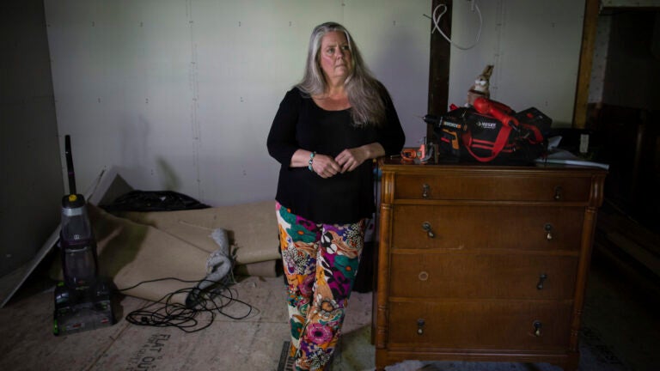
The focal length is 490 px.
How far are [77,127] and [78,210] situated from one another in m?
1.21

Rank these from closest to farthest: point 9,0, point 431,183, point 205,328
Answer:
1. point 431,183
2. point 205,328
3. point 9,0

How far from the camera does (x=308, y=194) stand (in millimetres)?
1848

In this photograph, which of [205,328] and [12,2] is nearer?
[205,328]

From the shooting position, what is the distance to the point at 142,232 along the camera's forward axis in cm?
312

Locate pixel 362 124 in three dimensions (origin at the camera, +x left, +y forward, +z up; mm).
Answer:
(-123, 1855, 231)

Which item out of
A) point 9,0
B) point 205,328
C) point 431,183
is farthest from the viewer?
point 9,0

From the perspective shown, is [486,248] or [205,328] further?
[205,328]

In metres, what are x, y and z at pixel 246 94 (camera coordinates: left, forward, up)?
(0.59, 3.42, 0.64)

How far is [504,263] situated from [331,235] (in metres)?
0.69

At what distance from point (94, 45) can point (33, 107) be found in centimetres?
59

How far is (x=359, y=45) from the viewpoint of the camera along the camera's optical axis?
330 cm

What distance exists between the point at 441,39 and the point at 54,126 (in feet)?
9.02

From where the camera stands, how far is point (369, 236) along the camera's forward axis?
2807mm

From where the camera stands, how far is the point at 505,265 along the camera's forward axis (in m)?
1.90

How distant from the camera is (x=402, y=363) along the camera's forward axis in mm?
2225

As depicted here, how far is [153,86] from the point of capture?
11.2 feet

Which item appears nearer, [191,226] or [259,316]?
[259,316]

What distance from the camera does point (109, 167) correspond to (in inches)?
140

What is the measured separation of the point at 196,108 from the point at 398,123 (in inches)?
76.3

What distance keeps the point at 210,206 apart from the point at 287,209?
1850mm

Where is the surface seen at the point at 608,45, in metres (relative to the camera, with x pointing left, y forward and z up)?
(-3.12, 5.46, 1.57)

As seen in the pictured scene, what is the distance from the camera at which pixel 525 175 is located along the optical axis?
1.79 metres
